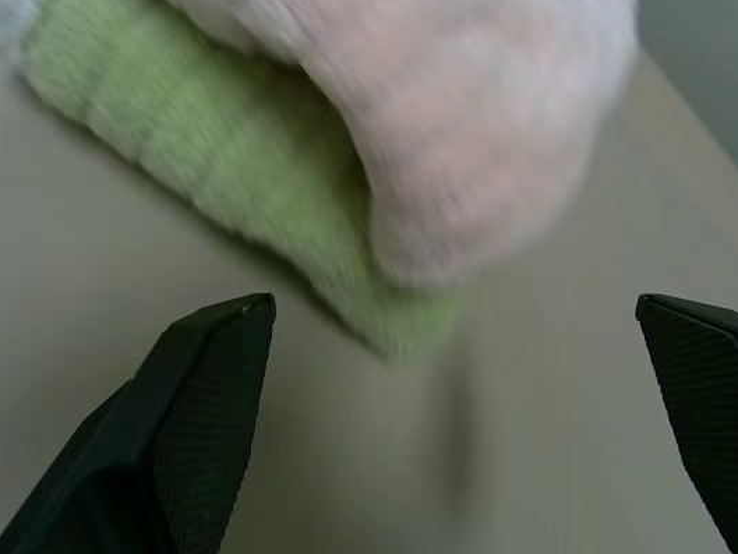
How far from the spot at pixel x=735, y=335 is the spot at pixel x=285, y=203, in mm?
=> roughly 105 mm
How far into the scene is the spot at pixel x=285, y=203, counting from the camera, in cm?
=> roughly 14.4 cm
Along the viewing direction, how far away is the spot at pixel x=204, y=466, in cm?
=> roughly 7.3 cm
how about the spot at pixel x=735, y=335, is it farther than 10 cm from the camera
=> no
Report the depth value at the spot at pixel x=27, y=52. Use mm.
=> roughly 122 mm
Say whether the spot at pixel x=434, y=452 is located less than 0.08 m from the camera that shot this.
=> no
